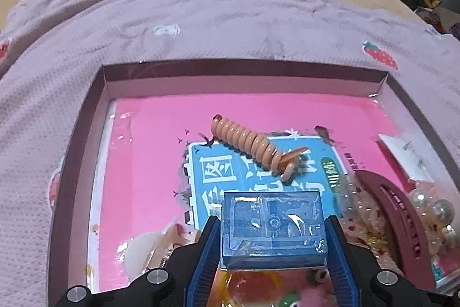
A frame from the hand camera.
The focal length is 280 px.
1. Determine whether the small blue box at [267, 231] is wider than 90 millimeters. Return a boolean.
False
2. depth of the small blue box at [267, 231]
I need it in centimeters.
About 10.5 centimeters from the camera.
